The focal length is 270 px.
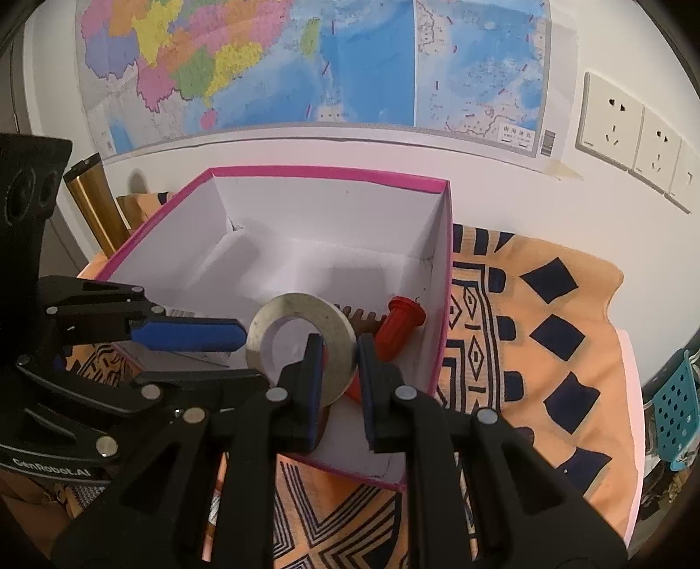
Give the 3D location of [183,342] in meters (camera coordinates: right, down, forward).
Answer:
(-0.077, 0.033, 0.114)

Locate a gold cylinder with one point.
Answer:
[94,201]

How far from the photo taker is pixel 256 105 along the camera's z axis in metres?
0.269

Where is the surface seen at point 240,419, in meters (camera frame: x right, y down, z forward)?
(-0.028, 0.041, 0.065)

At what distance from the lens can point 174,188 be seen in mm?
423

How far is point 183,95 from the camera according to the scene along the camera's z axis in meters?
0.278

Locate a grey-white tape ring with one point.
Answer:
[302,346]

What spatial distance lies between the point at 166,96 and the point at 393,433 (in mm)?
485

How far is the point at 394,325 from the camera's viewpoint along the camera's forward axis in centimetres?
21.9

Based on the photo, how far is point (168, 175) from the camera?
40.5cm

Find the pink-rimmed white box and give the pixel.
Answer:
(442, 280)

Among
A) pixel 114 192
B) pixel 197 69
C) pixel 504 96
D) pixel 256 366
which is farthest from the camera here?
pixel 114 192

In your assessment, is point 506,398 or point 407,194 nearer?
point 506,398

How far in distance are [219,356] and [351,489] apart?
166 mm

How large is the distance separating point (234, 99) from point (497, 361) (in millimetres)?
417

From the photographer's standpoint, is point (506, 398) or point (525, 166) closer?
point (506, 398)

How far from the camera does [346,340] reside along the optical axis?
11.7 cm

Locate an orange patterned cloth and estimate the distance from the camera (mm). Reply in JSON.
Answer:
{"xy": [538, 350], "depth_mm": 212}

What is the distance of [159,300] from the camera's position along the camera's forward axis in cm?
26.7

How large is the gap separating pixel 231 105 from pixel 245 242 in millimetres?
189

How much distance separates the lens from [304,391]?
0.080 metres
